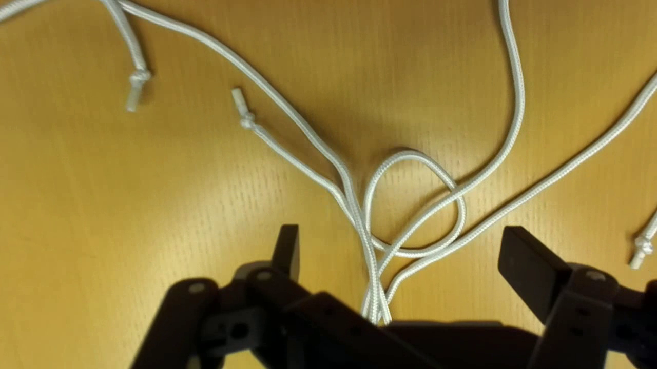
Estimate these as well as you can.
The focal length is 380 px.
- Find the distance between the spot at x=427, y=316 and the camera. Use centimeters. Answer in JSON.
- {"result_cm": 30.4}
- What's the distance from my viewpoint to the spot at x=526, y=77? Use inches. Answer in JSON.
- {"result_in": 10.1}
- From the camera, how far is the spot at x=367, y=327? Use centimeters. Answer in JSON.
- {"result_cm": 8.6}
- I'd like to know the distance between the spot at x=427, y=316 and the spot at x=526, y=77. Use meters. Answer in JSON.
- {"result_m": 0.194}
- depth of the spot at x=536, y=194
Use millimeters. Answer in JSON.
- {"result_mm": 273}
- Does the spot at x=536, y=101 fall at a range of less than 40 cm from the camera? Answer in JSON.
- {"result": true}
